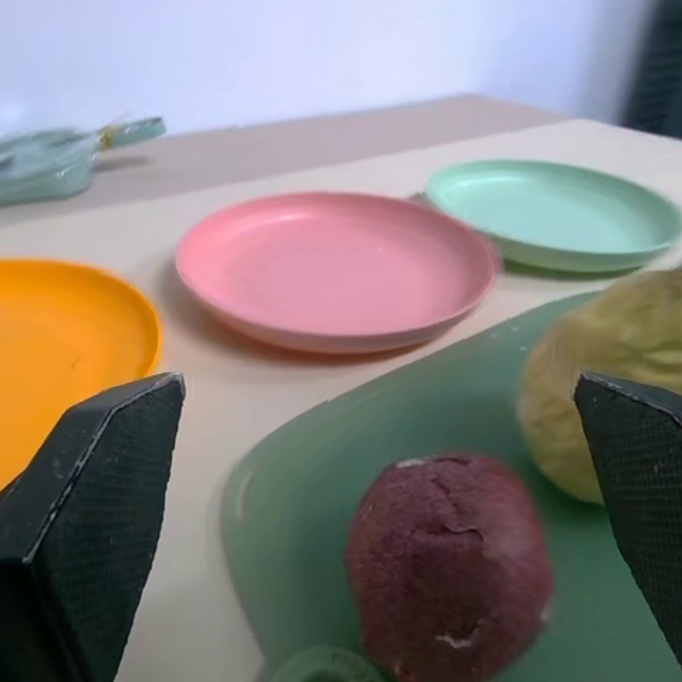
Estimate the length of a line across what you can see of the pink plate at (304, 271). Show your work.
Real span ≈ 18.0 cm
Edges: (174, 264), (494, 282)
Span in the image = √((494 - 174)² + (282 - 264)²) = 321 px
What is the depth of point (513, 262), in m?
0.385
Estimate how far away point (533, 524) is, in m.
0.136
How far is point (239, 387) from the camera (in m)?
0.264
